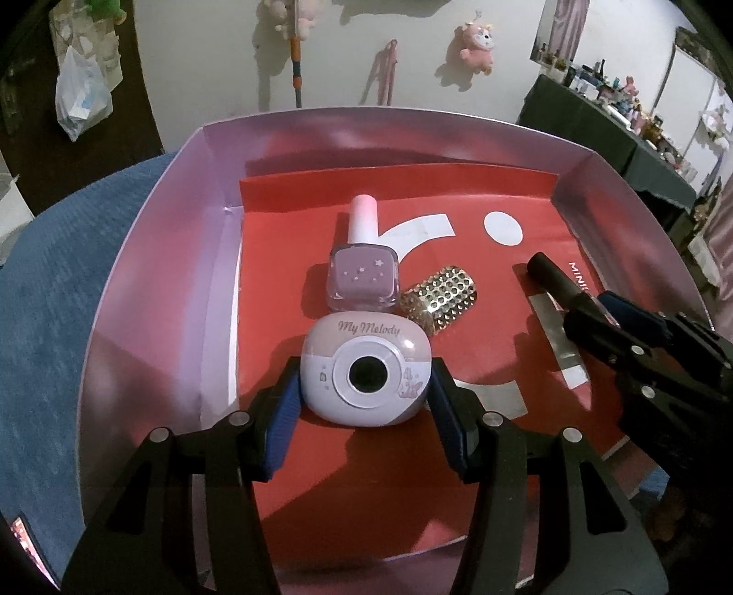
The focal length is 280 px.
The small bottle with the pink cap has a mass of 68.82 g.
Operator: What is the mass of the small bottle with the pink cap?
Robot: The small bottle with the pink cap has a mass of 68.82 g.
Operator: Determine the distance from the spot at pixel <454, 408> to the shallow pink-walled tray at <151, 256>.
Robot: Around 12.5 cm
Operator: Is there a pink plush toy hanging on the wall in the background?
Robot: Yes, a pink plush toy is hanging on the wall.
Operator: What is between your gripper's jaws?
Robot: A small pale pink My Melody camera-like device
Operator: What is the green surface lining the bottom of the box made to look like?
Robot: The lining is red, not green, with white shapes.
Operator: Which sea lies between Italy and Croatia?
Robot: The Adriatic Sea lies between Italy and Croatia.
